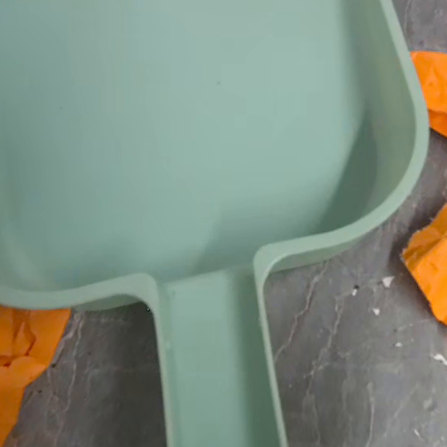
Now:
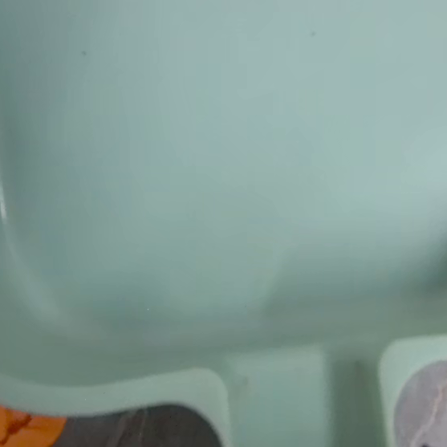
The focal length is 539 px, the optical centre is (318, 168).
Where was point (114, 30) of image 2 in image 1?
[74, 75]
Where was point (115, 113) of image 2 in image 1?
[71, 128]
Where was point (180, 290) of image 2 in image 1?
[108, 246]
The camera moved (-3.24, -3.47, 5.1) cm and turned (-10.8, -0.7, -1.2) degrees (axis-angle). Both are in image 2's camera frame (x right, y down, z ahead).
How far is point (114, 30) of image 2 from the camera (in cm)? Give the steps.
Same point in image 1: (74, 75)
Lens distortion: small, but non-square pixels can throw off triangulation
Depth by eye: about 12.0 cm
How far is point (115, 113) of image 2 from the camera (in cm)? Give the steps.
Same point in image 1: (71, 128)
Lens distortion: small
Without the rotation = (71, 128) rotated by (10.8, 0.7, 1.2) degrees = (73, 18)
Parallax in y = 18 - 113 = -95 px
Pixels from centre = 18 - 168 = -150 px
Depth = (focal length * move down - pixels from centre * move ahead) / parallax = (539 * (-3.47) - (-150) * 5.1) / (-95) = (-1870.33 - (-765)) / (-95) = -1105.33 / (-95) = 11.6 cm
